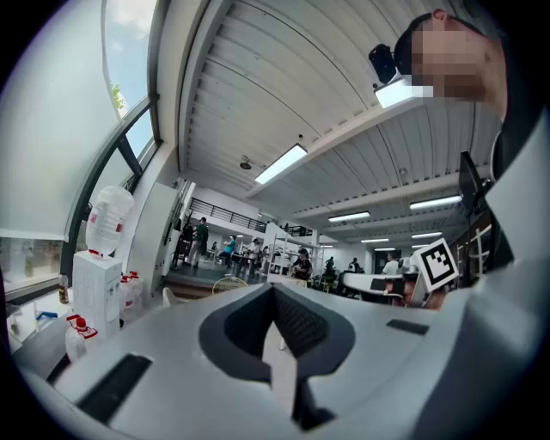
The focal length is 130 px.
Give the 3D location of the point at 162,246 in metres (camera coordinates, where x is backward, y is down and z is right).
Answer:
(-1.711, 0.407, -1.769)

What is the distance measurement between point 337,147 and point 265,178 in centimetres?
129.5

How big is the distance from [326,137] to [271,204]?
2831mm

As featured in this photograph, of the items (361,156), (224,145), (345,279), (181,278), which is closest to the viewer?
(345,279)

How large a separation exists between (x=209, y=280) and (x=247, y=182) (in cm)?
268.0

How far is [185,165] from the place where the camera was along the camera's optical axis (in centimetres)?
265.4

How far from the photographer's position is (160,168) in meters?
1.597

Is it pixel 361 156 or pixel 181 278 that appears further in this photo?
pixel 181 278

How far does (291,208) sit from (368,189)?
7.773 feet

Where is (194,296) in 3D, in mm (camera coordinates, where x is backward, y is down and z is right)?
(-2135, 1482, -1544)

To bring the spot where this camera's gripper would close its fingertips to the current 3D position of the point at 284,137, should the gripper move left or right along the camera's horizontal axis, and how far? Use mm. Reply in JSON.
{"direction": "right", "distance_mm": 152}

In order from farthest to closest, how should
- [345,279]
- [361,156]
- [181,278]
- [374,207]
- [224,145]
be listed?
[374,207], [181,278], [224,145], [361,156], [345,279]

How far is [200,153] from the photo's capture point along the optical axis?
2322 millimetres

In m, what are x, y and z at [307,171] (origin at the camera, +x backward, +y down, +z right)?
(-2.415, -0.968, 0.663)

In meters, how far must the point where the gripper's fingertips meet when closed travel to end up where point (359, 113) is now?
1.969

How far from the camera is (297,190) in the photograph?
3.154m

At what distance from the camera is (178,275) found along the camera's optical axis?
2.537 meters

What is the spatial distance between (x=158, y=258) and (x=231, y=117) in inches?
92.17

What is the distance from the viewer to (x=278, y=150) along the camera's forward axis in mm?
2030

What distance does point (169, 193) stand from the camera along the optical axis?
1671 millimetres

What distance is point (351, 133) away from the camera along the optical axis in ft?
4.173

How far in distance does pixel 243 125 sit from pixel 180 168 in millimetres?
1972

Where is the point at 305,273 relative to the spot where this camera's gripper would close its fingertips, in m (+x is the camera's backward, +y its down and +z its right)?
(-2.764, 1.181, 0.744)

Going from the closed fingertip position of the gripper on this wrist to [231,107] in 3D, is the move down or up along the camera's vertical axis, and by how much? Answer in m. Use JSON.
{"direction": "up", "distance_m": 1.552}

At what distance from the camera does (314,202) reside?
358.0cm

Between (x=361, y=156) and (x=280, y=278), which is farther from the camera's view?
(x=280, y=278)
